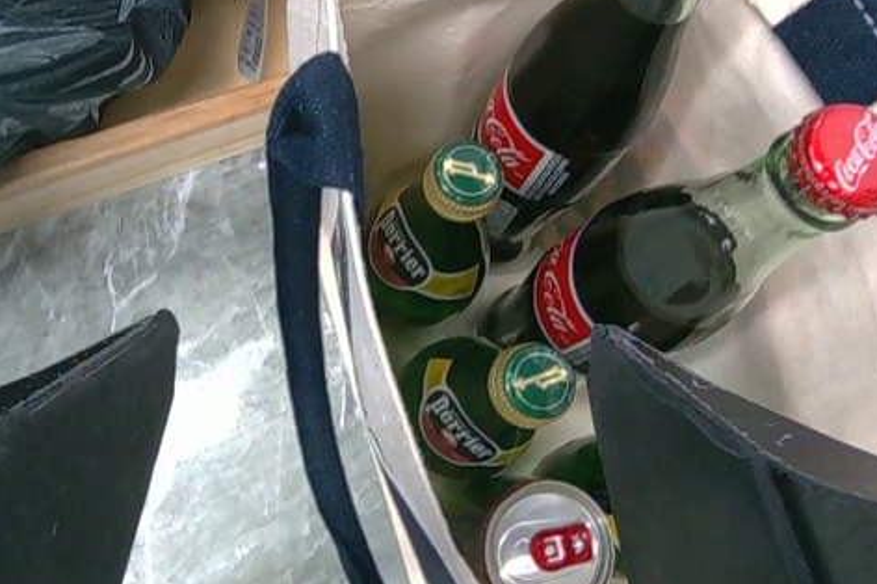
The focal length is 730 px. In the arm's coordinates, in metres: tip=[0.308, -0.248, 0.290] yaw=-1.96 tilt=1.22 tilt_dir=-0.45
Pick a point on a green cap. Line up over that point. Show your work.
Green cap: at (463, 173)
Going straight down, the gripper lands at: (369, 358)
Error right in the image ≈ 0.037 m
Error up in the image ≈ 0.079 m
Image right, in the arm's axes = (cos(yaw), sin(yaw)) = (cos(-1.96), sin(-1.96)) = (-0.379, -0.925)
Image up, in the arm's axes = (-sin(yaw), cos(yaw)) = (0.925, -0.379)
Move = error right × image right + error up × image up = 0.037 × (-0.379, -0.925) + 0.079 × (0.925, -0.379) = (0.059, -0.064) m
New position = tip + move = (0.308, -0.248) + (0.059, -0.064) = (0.367, -0.312) m
Distance to move = √(0.059² + (-0.064)²) = 0.087 m
Lined up already (within 0.02 m)? 0.087 ≥ 0.02, so no
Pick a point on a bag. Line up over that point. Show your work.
Bag: at (868, 341)
Going straight down, the gripper lands at: (369, 358)
Error right in the image ≈ 0.173 m
Error up in the image ≈ 0.021 m
Image right, in the arm's axes = (cos(yaw), sin(yaw)) = (cos(-1.96), sin(-1.96)) = (-0.379, -0.925)
Image up, in the arm's axes = (-sin(yaw), cos(yaw)) = (0.925, -0.379)
Move = error right × image right + error up × image up = 0.173 × (-0.379, -0.925) + 0.021 × (0.925, -0.379) = (-0.046, -0.168) m
New position = tip + move = (0.308, -0.248) + (-0.046, -0.168) = (0.262, -0.416) m
Distance to move = √((-0.046)² + (-0.168)²) = 0.174 m
Lined up already (within 0.02 m)? 0.174 ≥ 0.02, so no
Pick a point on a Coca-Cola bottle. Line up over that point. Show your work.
Coca-Cola bottle: at (584, 84)
Going straight down, the gripper lands at: (369, 358)
Error right in the image ≈ 0.077 m
Error up in the image ≈ 0.108 m
Image right, in the arm's axes = (cos(yaw), sin(yaw)) = (cos(-1.96), sin(-1.96)) = (-0.379, -0.925)
Image up, in the arm's axes = (-sin(yaw), cos(yaw)) = (0.925, -0.379)
Move = error right × image right + error up × image up = 0.077 × (-0.379, -0.925) + 0.108 × (0.925, -0.379) = (0.071, -0.112) m
New position = tip + move = (0.308, -0.248) + (0.071, -0.112) = (0.379, -0.360) m
Distance to move = √(0.071² + (-0.112)²) = 0.133 m
Lined up already (within 0.02 m)? 0.133 ≥ 0.02, so no
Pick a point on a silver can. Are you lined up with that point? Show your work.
Silver can: at (547, 534)
Going straight down, the gripper lands at: (369, 358)
Error right in the image ≈ 0.082 m
Error up in the image ≈ -0.043 m
Image right, in the arm's axes = (cos(yaw), sin(yaw)) = (cos(-1.96), sin(-1.96)) = (-0.379, -0.925)
Image up, in the arm's axes = (-sin(yaw), cos(yaw)) = (0.925, -0.379)
Move = error right × image right + error up × image up = 0.082 × (-0.379, -0.925) + (-0.043) × (0.925, -0.379) = (-0.071, -0.060) m
New position = tip + move = (0.308, -0.248) + (-0.071, -0.060) = (0.237, -0.308) m
Distance to move = √((-0.071)² + (-0.060)²) = 0.093 m
Lined up (within 0.02 m)? 0.093 ≥ 0.02, so no
